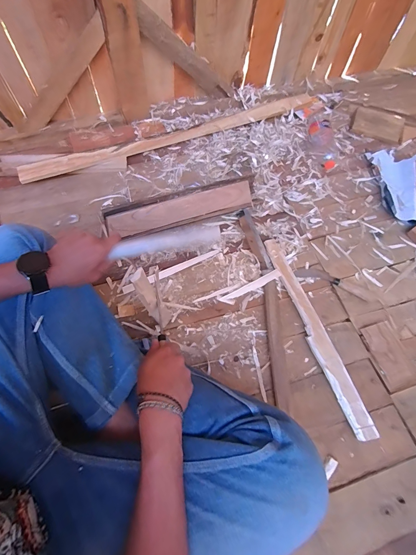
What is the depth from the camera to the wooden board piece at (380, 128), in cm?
97.0
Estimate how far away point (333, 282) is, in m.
0.72
